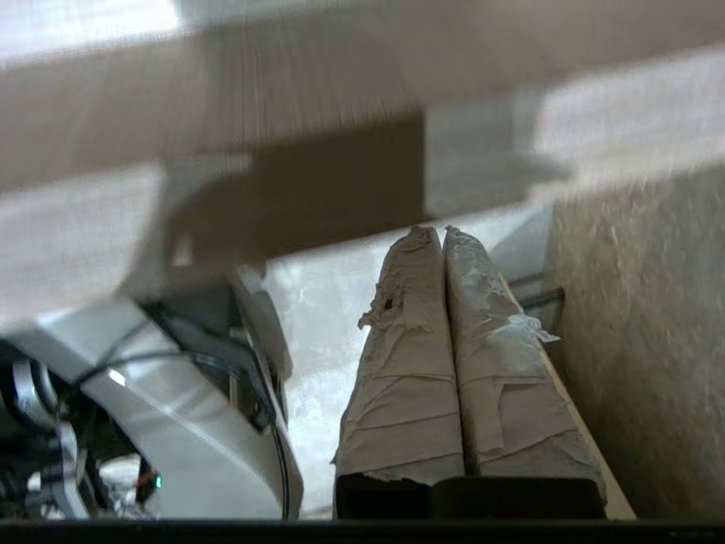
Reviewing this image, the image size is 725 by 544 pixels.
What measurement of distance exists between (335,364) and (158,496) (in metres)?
0.380

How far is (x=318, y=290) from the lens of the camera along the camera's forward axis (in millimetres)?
777

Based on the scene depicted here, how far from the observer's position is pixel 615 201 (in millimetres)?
571

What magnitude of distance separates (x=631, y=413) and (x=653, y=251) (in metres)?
0.246

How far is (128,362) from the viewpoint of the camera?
17.00 inches

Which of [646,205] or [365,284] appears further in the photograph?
[365,284]

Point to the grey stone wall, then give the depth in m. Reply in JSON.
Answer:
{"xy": [713, 325], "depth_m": 0.435}

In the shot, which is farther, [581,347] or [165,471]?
[581,347]

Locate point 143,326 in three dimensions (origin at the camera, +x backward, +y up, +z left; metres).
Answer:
(-0.424, -0.046, 0.183)

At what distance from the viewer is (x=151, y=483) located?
0.590 meters

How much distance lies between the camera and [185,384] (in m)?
0.482

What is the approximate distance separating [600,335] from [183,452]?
22.17 inches

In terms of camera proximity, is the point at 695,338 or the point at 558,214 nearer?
the point at 695,338

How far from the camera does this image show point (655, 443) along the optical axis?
581 mm

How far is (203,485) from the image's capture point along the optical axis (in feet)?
1.962

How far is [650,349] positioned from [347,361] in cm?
52.5

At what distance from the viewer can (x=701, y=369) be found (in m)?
0.463

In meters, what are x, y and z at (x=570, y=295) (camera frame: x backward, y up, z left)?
(-0.745, -0.036, -0.330)
